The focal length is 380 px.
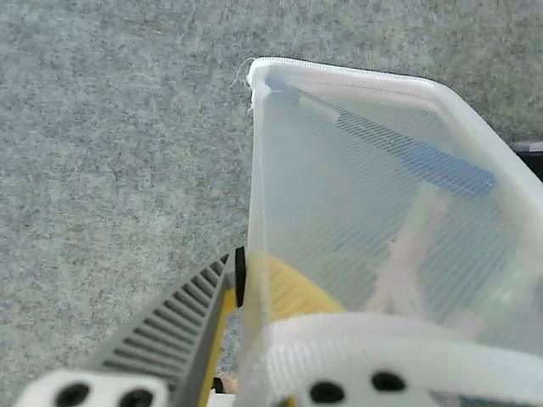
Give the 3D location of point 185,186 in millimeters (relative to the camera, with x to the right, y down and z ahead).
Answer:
(-41, -7, 204)

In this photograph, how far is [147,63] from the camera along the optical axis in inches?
8.08

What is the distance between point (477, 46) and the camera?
0.20 m

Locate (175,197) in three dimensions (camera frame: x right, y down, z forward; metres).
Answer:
(-0.046, -0.001, 0.201)

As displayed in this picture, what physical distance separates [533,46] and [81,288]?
0.27m

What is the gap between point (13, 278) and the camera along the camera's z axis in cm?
19.0

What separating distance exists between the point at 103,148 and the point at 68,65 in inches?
1.86

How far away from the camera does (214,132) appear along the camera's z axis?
0.21 m

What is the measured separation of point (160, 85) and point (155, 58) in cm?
1.4

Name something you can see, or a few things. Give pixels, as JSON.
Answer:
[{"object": "pouch", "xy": [365, 186]}]

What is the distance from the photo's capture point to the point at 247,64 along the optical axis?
20.6cm

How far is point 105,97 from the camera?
209 millimetres

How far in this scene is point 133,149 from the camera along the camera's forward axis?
0.21m

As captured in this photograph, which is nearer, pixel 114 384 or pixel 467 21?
pixel 114 384

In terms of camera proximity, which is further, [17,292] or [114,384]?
[17,292]

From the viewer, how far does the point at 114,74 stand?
0.21 m

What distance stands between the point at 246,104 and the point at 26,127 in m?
0.12
